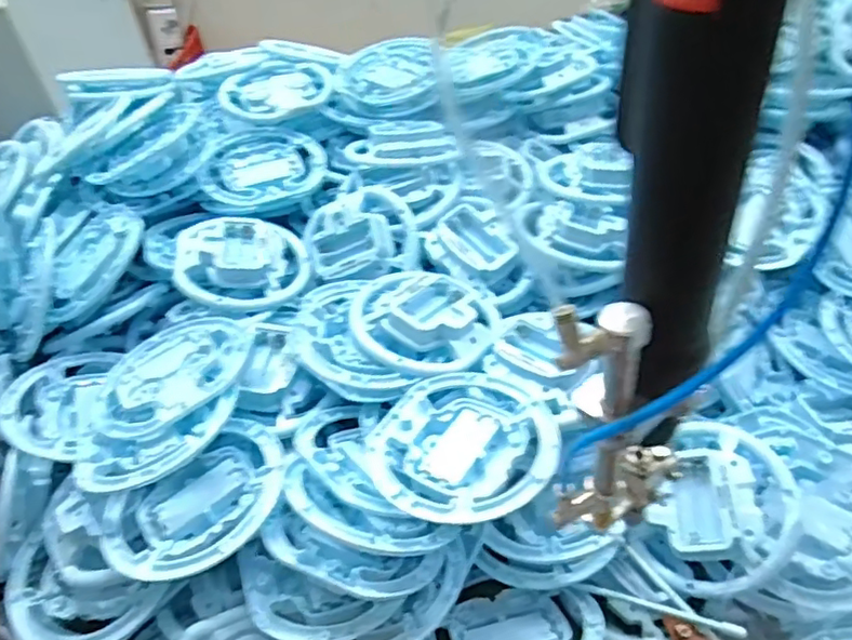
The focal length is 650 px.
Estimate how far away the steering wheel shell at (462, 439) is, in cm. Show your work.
Edge pixels: (364, 448), (561, 448)
Actual size ≈ 11.3 cm
Size in pixels = 561 - 364 = 197 px
Depth = focal length · actual size / size in pixels = 650 · 11.3 / 197 = 37.3 cm
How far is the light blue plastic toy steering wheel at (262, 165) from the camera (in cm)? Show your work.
Edge pixels: (197, 181), (326, 157)
Actual size ≈ 11.4 cm
Size in pixels = √((326 - 197)² + (181 - 157)²) = 131 px
Depth = focal length · actual size / size in pixels = 650 · 11.4 / 131 = 56.6 cm
